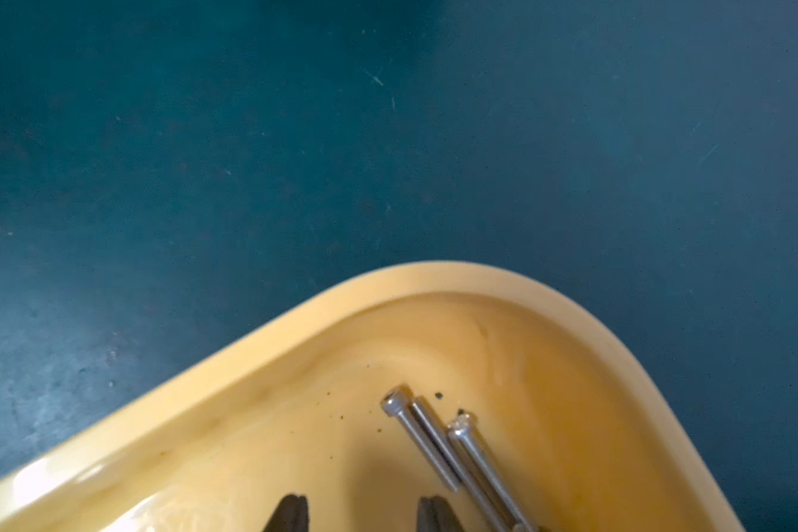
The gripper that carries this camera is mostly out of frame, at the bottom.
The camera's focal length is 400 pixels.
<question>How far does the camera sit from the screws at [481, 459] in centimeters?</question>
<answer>approximately 13.5 centimeters</answer>
